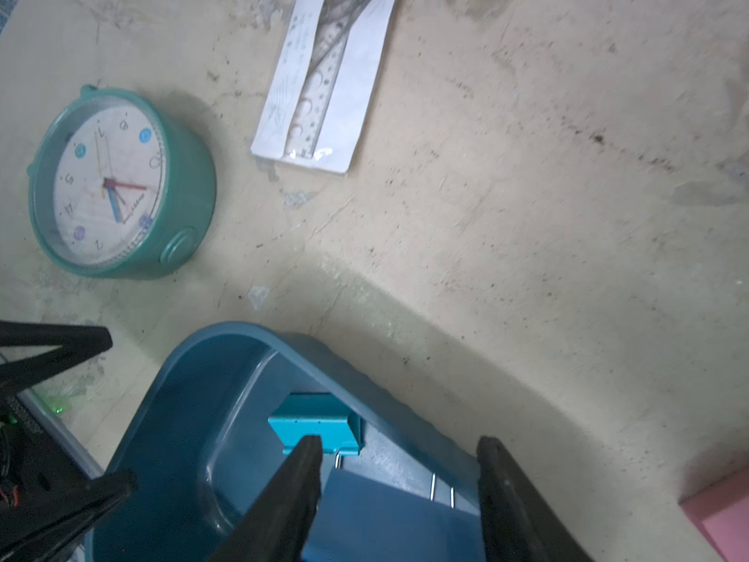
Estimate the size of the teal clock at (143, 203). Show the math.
True size ≈ 13.2 cm
Endpoints: (38, 150), (204, 234)
Apparent size = √((204 - 38)² + (234 - 150)²) = 186 px
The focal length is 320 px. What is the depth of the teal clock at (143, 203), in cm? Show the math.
Distance from the camera = focal length · true size / apparent size = 320 · 13.2 / 186 = 22.7 cm
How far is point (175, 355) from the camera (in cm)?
16.3
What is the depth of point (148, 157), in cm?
21.3
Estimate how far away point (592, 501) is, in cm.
17.8
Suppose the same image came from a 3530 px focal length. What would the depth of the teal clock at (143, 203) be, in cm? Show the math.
Distance from the camera = focal length · true size / apparent size = 3530 · 13.2 / 186 = 250.5 cm
